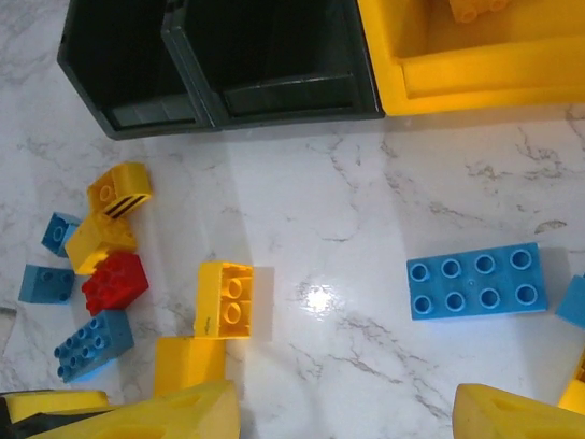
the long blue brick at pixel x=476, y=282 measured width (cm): 3
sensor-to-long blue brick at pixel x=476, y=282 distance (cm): 20
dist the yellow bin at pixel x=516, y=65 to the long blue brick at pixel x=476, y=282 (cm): 10
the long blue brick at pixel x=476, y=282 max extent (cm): 6
